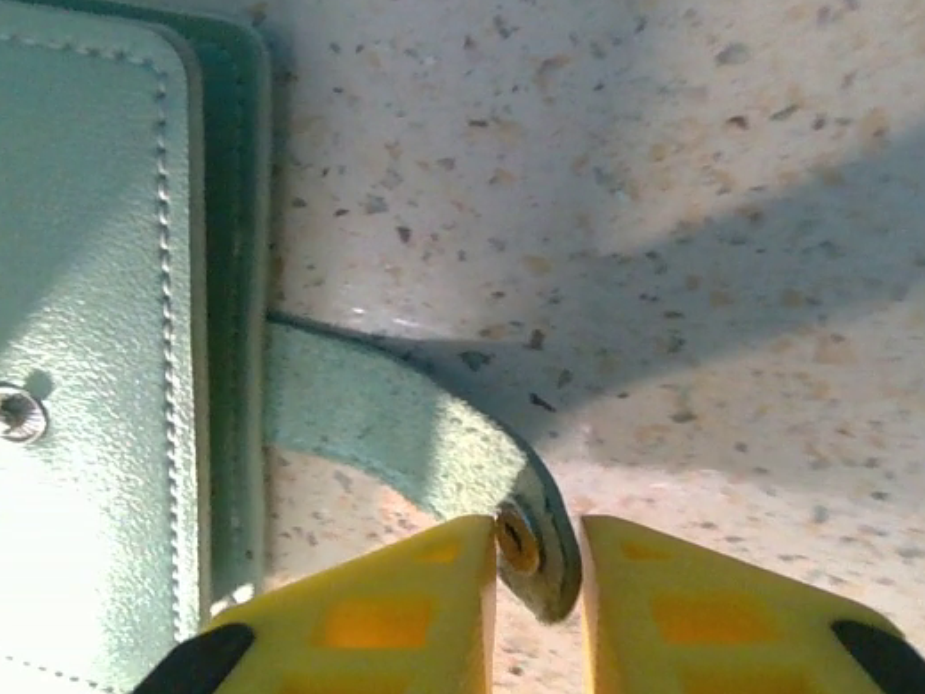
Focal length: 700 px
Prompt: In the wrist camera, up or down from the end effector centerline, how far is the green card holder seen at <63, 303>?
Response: Up by 2.8 cm.

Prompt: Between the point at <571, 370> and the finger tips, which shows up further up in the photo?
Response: The point at <571, 370>.

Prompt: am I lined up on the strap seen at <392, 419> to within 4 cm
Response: Yes.

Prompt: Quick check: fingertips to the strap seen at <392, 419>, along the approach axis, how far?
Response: 1.7 cm.

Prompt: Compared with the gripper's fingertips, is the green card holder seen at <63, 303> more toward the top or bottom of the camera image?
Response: Top.

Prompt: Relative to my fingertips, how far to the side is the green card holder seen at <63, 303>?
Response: Left by 6.6 cm.

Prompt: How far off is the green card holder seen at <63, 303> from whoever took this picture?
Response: 9.6 cm.

